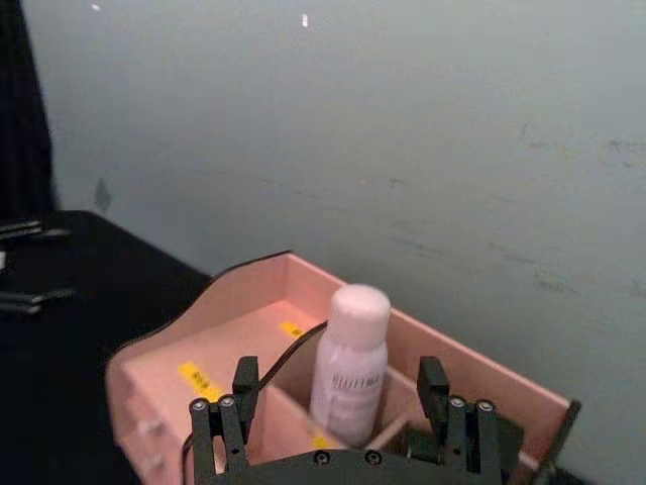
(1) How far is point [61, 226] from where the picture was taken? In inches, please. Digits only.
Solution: 28.8
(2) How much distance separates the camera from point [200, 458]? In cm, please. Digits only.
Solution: 11.6
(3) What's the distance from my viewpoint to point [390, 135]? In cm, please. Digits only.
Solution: 38.8
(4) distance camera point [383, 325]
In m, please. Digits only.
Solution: 0.228
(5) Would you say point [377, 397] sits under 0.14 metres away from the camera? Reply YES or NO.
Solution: NO
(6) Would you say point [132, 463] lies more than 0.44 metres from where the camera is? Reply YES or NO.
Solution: NO
